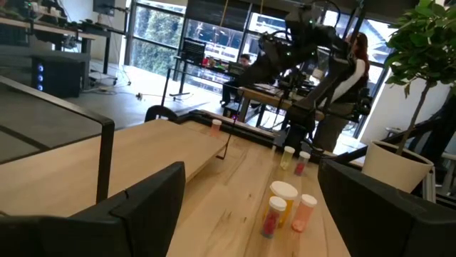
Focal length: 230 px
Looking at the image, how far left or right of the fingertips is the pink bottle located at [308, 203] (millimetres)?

118mm to the right

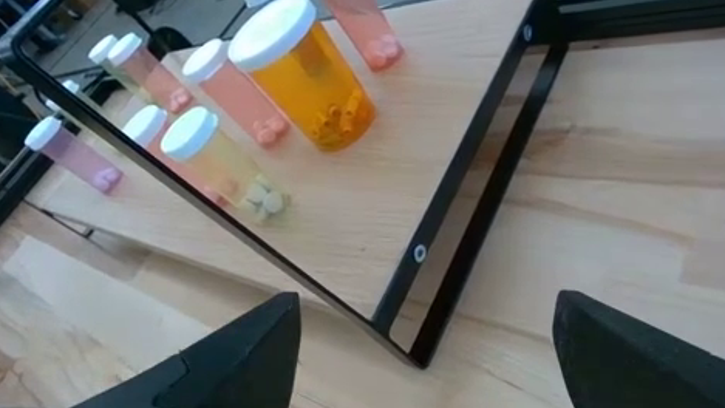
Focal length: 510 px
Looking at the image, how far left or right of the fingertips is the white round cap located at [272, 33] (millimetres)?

50mm to the left

